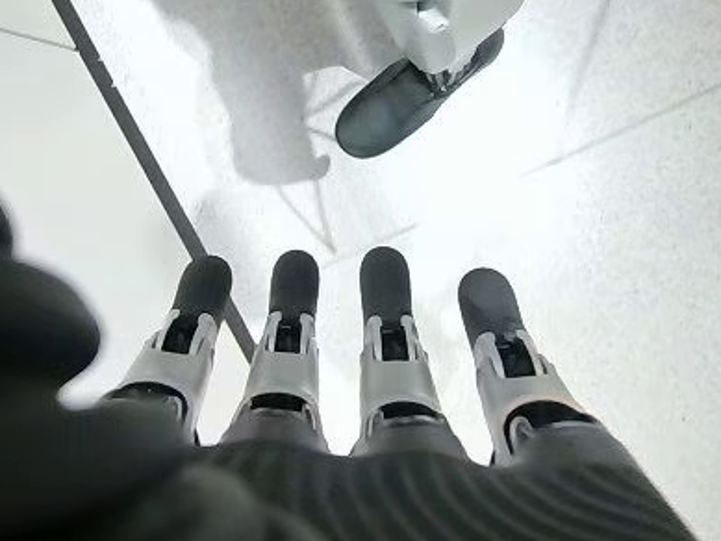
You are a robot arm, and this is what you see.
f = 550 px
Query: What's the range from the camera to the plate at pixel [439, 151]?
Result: I can't tell, because I don't see any plate.
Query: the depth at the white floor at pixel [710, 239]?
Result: About 561 mm
